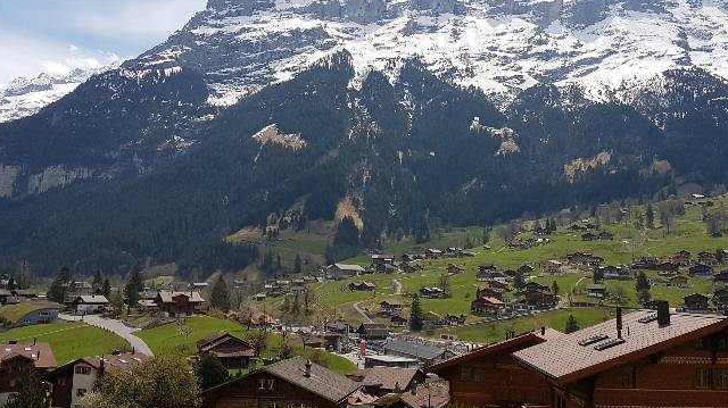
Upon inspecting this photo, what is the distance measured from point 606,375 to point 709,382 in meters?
4.77

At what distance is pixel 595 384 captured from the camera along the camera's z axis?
102 ft

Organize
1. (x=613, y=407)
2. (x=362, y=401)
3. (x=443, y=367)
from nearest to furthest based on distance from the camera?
(x=613, y=407) → (x=443, y=367) → (x=362, y=401)

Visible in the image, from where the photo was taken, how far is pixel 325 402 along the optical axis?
48.1 meters

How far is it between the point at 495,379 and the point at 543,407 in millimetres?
3887

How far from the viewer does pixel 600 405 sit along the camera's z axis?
3108 centimetres

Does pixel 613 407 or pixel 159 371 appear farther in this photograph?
pixel 159 371

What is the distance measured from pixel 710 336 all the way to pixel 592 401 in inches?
239

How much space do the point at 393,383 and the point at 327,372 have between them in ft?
84.8

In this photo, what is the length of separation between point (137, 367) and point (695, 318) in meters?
34.4

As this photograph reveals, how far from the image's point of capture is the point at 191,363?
233 feet

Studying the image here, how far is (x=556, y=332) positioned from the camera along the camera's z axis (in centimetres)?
4927

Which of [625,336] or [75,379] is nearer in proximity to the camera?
[625,336]

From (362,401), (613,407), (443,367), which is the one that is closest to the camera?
(613,407)

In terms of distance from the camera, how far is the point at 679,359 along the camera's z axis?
31789 millimetres

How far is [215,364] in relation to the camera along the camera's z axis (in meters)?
67.4

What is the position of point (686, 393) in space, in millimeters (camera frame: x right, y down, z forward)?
(13838, 8157, 31634)

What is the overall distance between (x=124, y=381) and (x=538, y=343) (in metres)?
25.8

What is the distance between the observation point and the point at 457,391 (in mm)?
43396

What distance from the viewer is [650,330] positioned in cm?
3460

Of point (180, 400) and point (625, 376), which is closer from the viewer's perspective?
point (625, 376)

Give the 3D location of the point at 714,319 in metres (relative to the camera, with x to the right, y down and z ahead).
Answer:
(15.14, 5.02, 31.63)

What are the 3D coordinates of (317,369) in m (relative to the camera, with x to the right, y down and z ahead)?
(-3.20, 11.73, 53.89)
